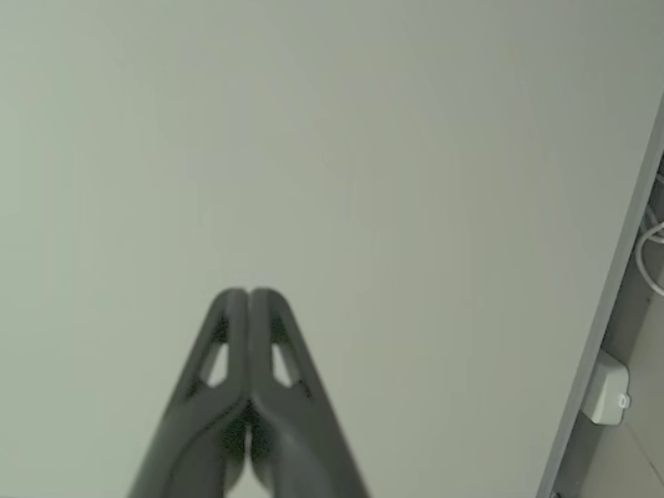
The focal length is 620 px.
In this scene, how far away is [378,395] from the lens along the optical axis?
35.05 inches

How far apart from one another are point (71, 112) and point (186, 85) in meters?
0.14

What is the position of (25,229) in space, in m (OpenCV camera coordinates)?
(-0.385, -0.025, 0.724)

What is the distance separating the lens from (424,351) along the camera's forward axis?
86.1 centimetres

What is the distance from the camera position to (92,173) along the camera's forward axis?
2.308 feet

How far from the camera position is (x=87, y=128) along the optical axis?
2.226 feet

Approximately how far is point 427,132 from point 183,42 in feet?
0.96

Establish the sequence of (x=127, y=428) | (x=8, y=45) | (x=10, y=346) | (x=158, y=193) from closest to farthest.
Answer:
(x=8, y=45), (x=158, y=193), (x=10, y=346), (x=127, y=428)

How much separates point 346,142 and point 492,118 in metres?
0.17

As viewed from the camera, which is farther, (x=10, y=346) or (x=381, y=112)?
(x=10, y=346)

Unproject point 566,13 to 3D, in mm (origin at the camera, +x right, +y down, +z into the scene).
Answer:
(244, -248, 679)

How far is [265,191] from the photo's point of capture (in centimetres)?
73.4

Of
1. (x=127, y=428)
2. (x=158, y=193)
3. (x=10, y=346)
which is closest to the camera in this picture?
(x=158, y=193)

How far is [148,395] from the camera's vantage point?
33.65 inches

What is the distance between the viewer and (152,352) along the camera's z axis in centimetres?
82.4

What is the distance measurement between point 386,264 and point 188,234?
255 mm

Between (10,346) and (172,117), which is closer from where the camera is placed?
(172,117)

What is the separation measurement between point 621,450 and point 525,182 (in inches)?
17.76

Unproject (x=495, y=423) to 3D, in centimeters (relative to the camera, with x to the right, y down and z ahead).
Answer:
(24.1, 26.2, 93.5)

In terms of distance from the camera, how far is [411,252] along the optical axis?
0.79m

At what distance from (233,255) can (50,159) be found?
0.25 metres

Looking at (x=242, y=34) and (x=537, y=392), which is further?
(x=537, y=392)

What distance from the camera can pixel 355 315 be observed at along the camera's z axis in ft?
2.71
